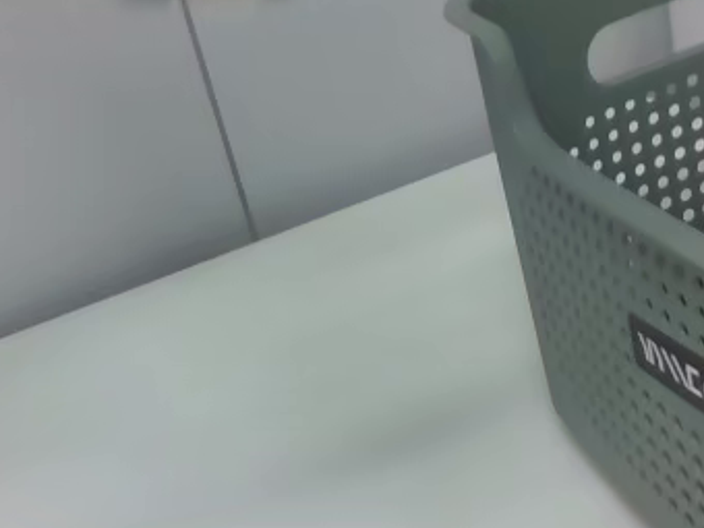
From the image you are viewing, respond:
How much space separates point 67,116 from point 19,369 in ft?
0.513

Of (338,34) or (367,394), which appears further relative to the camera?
(338,34)

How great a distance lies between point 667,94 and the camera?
22.12 inches

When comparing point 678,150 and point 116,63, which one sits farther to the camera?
point 116,63

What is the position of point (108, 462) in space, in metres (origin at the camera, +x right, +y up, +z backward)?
(-0.123, -0.101, -0.624)

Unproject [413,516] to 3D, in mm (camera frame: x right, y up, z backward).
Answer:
(26, -107, -529)

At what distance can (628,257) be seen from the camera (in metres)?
0.405

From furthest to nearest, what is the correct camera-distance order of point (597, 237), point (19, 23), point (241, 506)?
point (19, 23) → point (241, 506) → point (597, 237)

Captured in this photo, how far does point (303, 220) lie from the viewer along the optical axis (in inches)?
33.30

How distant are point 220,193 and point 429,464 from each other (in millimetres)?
315

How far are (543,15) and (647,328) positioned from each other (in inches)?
6.47

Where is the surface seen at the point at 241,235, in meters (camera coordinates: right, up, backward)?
(-0.073, 0.019, -0.832)

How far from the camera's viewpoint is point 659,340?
16.05 inches

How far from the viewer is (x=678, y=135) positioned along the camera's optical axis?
572mm

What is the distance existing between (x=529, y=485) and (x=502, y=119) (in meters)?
0.158

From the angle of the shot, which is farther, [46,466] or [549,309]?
[46,466]

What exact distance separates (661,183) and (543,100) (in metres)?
0.078

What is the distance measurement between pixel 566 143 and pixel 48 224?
1.197 feet

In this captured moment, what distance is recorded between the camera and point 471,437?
56.9cm

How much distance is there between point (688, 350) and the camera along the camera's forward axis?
15.46 inches

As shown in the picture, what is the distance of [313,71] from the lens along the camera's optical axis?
807 mm

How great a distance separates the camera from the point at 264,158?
2.682 ft

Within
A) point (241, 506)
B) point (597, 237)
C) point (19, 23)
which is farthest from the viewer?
point (19, 23)
